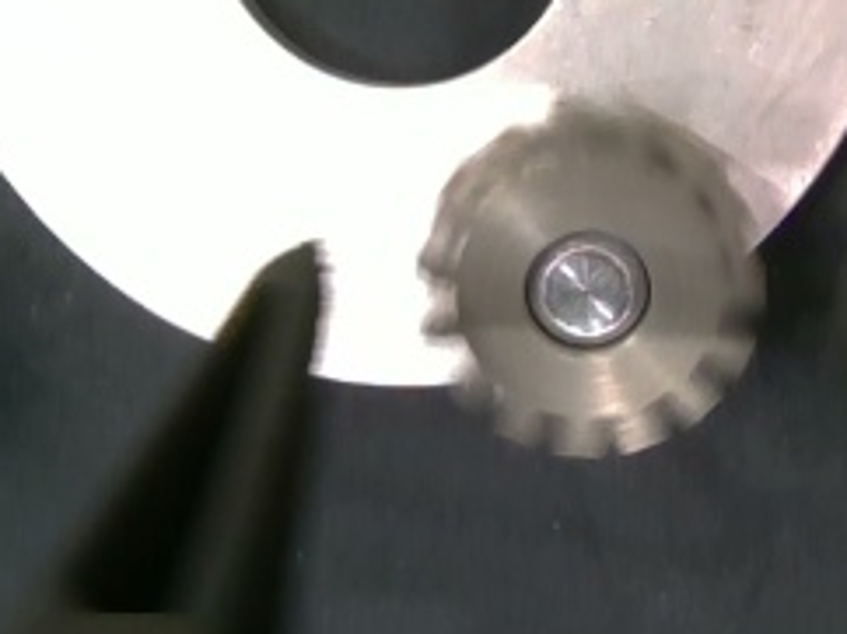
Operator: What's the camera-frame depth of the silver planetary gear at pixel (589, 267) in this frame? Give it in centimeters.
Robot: Around 12.7 cm
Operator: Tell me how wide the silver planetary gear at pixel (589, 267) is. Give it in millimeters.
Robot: Around 35 mm
